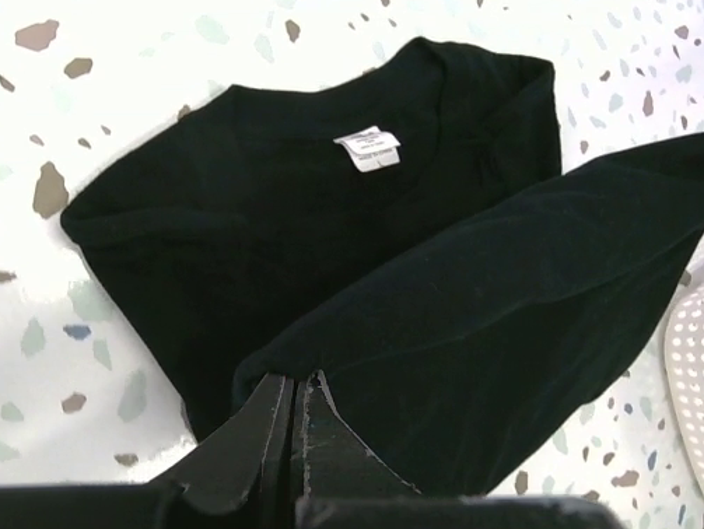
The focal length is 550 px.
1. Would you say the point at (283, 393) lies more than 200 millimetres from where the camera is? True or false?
False.
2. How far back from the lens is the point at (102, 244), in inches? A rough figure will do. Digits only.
9
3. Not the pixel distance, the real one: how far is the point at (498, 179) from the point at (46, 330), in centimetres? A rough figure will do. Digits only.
28
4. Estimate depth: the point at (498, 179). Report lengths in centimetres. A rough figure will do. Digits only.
36
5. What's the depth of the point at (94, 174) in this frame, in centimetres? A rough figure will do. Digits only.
25
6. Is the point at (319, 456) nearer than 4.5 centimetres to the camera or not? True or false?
False.
